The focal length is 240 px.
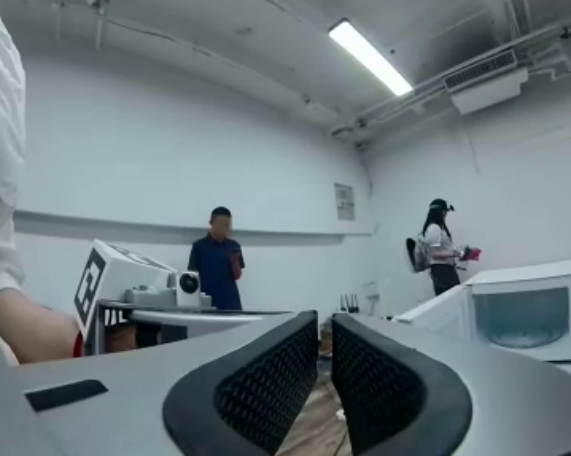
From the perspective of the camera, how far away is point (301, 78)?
8.524 feet

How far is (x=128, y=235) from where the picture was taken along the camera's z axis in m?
1.892

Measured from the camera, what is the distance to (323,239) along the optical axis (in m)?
3.167

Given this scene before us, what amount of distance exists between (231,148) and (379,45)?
2068mm

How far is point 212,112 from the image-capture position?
2.380m

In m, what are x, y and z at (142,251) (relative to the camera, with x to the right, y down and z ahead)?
(-1.211, 0.222, 1.944)

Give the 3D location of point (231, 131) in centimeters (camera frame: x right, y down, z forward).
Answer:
(-61.6, -104.8, 250.0)

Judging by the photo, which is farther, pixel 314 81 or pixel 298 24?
pixel 314 81

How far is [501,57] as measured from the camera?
5.008 ft

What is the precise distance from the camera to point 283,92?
2526 millimetres

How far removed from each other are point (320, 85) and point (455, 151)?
2.127 meters

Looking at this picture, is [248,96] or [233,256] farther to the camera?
[248,96]

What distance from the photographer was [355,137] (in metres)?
3.683

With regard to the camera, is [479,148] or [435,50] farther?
[479,148]

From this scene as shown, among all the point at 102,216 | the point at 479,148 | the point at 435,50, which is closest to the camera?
the point at 102,216

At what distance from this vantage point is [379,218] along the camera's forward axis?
3.740m

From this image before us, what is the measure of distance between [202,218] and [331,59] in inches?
88.04

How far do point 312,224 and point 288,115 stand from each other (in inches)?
59.74

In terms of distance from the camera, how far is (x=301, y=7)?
1.613 m

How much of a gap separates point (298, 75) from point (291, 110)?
49.3 centimetres

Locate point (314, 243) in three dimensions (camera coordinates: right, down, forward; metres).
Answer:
(0.362, 0.208, 3.067)

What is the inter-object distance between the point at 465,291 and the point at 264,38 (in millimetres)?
2680

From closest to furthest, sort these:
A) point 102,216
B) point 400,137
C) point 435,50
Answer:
point 102,216
point 435,50
point 400,137
